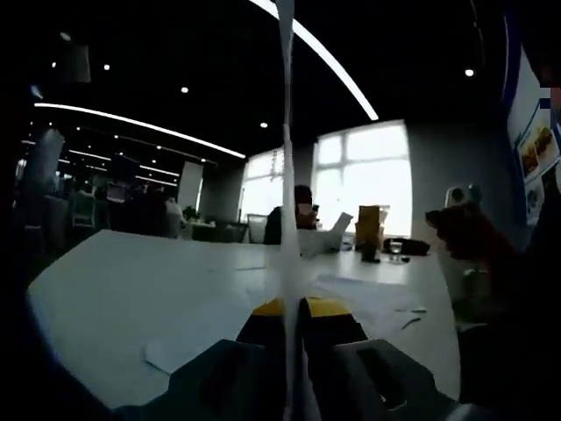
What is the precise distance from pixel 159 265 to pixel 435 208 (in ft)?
8.561

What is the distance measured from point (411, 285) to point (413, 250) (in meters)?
1.128

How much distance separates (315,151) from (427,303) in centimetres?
341.2

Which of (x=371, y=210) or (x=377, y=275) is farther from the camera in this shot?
(x=371, y=210)

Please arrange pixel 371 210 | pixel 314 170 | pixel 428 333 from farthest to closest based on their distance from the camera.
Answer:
pixel 314 170, pixel 371 210, pixel 428 333

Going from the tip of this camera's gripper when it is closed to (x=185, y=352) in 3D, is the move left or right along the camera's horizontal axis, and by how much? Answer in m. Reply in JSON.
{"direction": "left", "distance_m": 0.112}

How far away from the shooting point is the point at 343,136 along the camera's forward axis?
3037 mm

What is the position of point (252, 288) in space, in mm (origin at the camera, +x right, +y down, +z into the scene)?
(-96, 173, 381)

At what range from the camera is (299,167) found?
3.643 meters

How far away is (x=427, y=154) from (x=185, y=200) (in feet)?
20.064

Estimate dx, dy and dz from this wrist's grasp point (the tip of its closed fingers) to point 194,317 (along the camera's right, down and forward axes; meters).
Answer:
(-0.141, 0.100, 0.078)

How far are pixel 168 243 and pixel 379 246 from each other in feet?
5.368

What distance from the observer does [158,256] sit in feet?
1.480

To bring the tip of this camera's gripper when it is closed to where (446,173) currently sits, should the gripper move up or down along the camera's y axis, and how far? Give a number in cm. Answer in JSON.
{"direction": "up", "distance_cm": 55.2}

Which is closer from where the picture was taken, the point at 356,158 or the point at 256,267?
the point at 256,267

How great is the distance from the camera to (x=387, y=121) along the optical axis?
2429 mm

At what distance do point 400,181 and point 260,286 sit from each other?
8.141ft

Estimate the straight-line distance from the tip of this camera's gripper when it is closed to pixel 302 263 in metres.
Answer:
0.664

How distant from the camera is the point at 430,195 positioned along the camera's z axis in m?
1.924

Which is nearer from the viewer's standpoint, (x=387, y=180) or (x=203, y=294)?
(x=203, y=294)

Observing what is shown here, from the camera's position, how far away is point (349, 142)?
9.636ft

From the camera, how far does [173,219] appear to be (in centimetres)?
203.7

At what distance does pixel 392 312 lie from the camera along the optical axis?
0.282m

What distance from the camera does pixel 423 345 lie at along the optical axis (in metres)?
0.155

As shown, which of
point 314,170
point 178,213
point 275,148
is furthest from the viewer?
point 275,148

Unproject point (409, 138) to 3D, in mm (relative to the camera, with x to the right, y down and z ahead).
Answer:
(1693, -1084, 2198)

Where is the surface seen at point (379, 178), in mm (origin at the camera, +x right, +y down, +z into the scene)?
(1243, -485, 2486)
